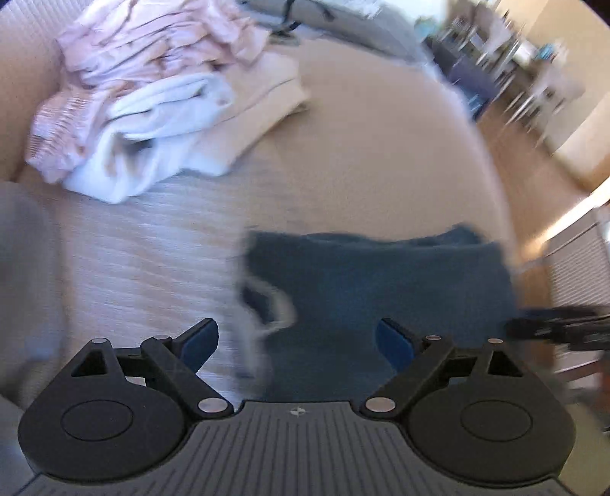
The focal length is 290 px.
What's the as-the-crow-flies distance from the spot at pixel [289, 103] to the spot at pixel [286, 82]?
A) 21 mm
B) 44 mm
B)
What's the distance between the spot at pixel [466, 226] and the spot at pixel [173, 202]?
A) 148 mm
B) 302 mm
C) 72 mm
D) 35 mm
B)
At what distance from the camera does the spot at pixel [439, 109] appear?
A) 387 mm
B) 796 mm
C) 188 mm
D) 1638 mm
A)
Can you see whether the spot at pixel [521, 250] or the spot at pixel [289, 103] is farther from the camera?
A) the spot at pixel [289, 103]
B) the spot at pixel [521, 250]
B)
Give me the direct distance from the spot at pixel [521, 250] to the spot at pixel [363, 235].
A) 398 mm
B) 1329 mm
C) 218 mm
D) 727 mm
B)
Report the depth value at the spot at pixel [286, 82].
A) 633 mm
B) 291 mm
B)
